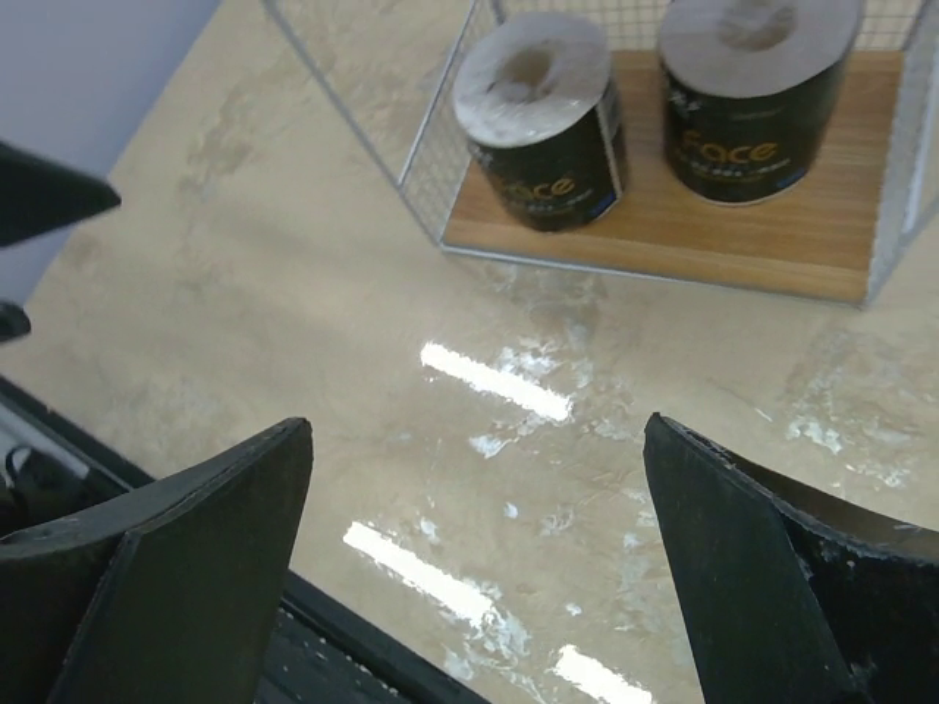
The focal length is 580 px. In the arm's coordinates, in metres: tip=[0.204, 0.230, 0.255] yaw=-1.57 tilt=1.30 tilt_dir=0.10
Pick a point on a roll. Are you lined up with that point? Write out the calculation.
Roll: at (536, 96)
Going straight down, the gripper lands at: (605, 534)
Offset right in the picture ~ -0.002 m
Offset up in the picture ~ 0.230 m
Picture right, in the arm's axes = (cos(yaw), sin(yaw)) = (cos(-1.57), sin(-1.57)) = (0.001, -1.000)
Picture up, in the arm's axes = (-sin(yaw), cos(yaw)) = (1.000, 0.001)
Move = offset right * picture right + offset up * picture up = -0.002 * (0.001, -1.000) + 0.230 * (1.000, 0.001) = (0.230, 0.002) m
Target = tip + move = (0.204, 0.230) + (0.230, 0.002) = (0.434, 0.232) m
Length of the move = sqrt(0.230**2 + 0.002**2) = 0.230 m
Lined up (within 0.02 m)? 0.230 >= 0.02, so no
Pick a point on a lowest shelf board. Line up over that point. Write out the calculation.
Lowest shelf board: at (803, 242)
Going straight down, the gripper lands at: (605, 534)
Offset right in the picture ~ 0.142 m
Offset up in the picture ~ 0.170 m
Picture right, in the arm's axes = (cos(yaw), sin(yaw)) = (cos(-1.57), sin(-1.57)) = (0.001, -1.000)
Picture up, in the arm's axes = (-sin(yaw), cos(yaw)) = (1.000, 0.001)
Move = offset right * picture right + offset up * picture up = 0.142 * (0.001, -1.000) + 0.170 * (1.000, 0.001) = (0.170, -0.142) m
Target = tip + move = (0.204, 0.230) + (0.170, -0.142) = (0.374, 0.088) m
Length of the move = sqrt(0.170**2 + (-0.142)**2) = 0.222 m
Lined up already (within 0.02 m)? 0.222 >= 0.02, so no
